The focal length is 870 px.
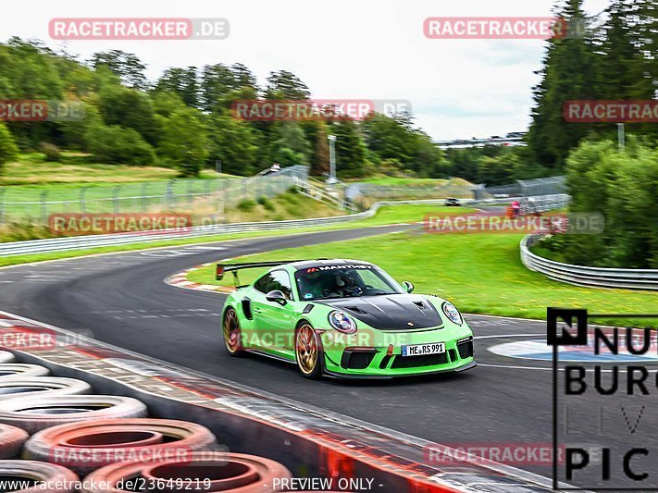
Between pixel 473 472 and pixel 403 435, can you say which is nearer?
pixel 473 472

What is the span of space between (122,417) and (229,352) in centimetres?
548

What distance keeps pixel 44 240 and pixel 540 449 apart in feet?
118

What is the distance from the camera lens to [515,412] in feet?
24.5

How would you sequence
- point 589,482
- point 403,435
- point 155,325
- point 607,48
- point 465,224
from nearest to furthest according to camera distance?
1. point 589,482
2. point 403,435
3. point 155,325
4. point 465,224
5. point 607,48

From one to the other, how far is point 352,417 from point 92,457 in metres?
3.12

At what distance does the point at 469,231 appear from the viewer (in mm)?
50558

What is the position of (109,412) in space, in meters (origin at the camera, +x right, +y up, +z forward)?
(-1.50, -1.13, 5.94)

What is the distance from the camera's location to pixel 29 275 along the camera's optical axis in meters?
26.8

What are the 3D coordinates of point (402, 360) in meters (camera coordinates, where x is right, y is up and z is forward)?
(0.75, -1.17, 8.95)

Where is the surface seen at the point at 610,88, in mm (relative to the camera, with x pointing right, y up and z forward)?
(24342, 13693, 75358)

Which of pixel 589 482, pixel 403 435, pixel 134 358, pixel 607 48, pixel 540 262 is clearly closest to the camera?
pixel 589 482

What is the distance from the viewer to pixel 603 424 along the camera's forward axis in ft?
22.2

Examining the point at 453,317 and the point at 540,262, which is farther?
the point at 540,262

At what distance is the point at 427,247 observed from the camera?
4232 centimetres

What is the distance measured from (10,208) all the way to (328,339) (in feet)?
117

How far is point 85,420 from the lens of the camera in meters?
5.66

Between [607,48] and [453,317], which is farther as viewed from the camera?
[607,48]

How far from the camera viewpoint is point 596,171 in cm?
3417

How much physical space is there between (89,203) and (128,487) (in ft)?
155

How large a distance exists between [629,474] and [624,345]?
21.9 ft

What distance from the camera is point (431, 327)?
915 cm

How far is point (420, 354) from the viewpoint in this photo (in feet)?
29.3
